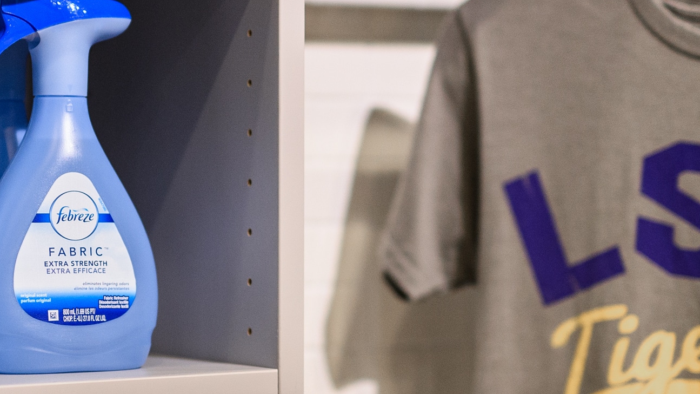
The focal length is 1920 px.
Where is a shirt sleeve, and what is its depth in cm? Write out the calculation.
Position in the image: (438, 181)
Endpoints: (418, 297), (460, 19)
Size in the image = √((460 − 418)² + (297 − 19)²) = 281 px
Real size ≈ 23.2 cm
Depth = focal length × real size ÷ size in the image = 1920 × 23.2 ÷ 281 = 158.5 cm
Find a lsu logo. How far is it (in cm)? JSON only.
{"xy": [697, 346], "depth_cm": 149.2}
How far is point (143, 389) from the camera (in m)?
1.157
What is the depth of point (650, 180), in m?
1.502
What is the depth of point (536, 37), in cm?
154.9
